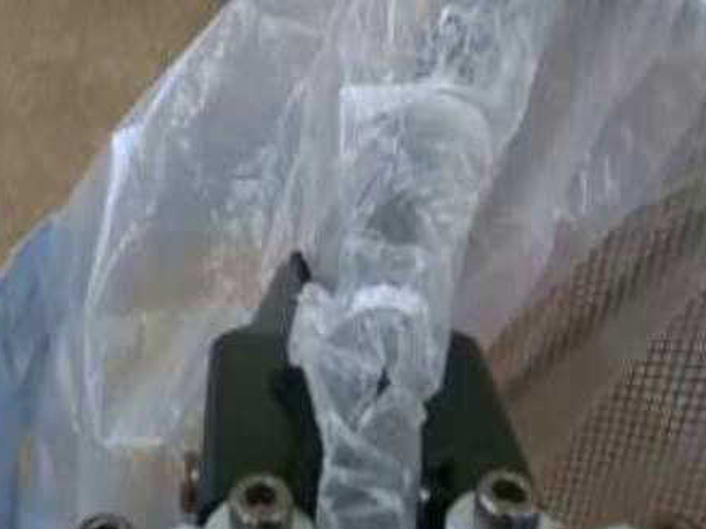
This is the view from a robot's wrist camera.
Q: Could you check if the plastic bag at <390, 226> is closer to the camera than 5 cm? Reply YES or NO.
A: NO
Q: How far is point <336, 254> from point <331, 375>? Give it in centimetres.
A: My estimate is 1.5 cm.
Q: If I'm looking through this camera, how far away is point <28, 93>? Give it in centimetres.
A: Around 78.7 cm.
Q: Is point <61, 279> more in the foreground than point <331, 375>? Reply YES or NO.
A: NO
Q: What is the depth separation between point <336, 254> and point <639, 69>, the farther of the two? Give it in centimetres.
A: It's 5.0 cm deeper.
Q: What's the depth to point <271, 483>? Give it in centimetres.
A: 9.1 cm from the camera.
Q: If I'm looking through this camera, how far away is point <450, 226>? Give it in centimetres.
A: It's roughly 11.4 cm from the lens.
